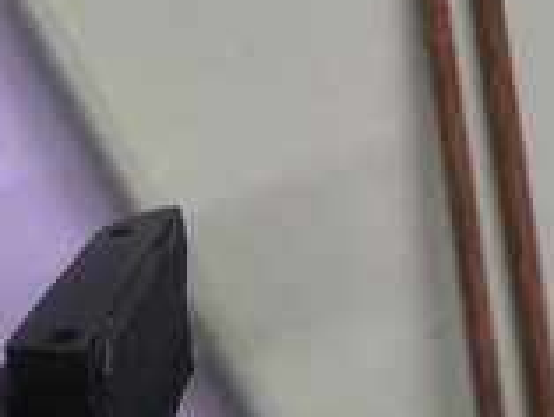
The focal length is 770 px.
Q1. Which one is more distant from the lens: the chopsticks at (460, 185) or the spot at pixel (65, 390)? Answer in JSON.
A1. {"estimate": "chopsticks at (460, 185)"}

Q2. I'd like to know how much farther the spot at pixel (404, 15) is than the spot at pixel (393, 231) from where the camera is. Give it in centimeters. Answer in JSON.
A2. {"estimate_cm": 2.4}

Q3. Is the spot at pixel (118, 397) nearer than 16 centimetres to the camera or not? Answer in JSON.
A3. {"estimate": true}

Q4. If I'm looking through this camera, how far away is the spot at pixel (82, 58) in centimeters? Answer in JSON.
A4. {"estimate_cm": 15.4}

Q5. How far is the spot at pixel (418, 153) from me, looking through this camera in centimeters? Answer in JSON.
A5. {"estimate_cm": 17.1}

